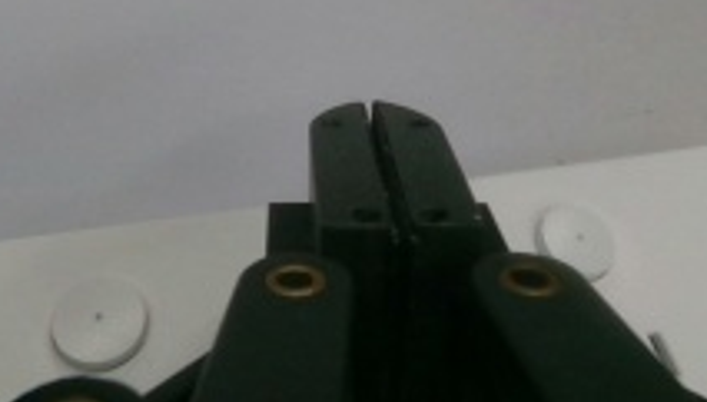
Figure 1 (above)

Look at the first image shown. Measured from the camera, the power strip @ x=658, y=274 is 0.14 m away.
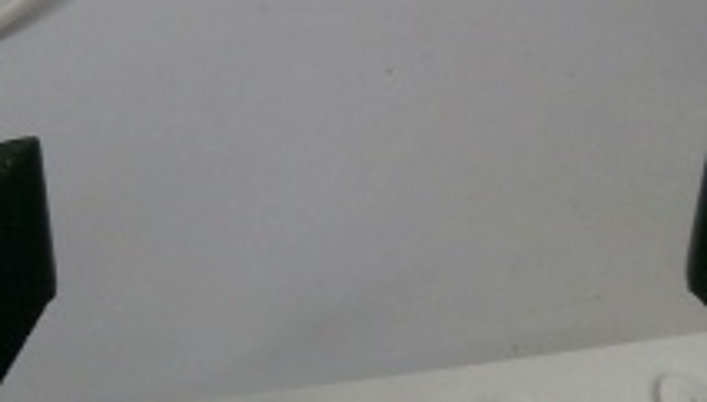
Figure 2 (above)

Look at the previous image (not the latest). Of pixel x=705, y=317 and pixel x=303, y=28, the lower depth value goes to pixel x=705, y=317.
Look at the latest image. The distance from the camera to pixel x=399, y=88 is 0.27 m.
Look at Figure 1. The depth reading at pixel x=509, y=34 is 0.21 m.
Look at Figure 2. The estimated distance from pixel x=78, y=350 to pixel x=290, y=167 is 0.09 m.
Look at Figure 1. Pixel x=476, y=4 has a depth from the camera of 0.21 m.
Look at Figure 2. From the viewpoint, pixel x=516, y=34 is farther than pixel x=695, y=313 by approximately 0.09 m.
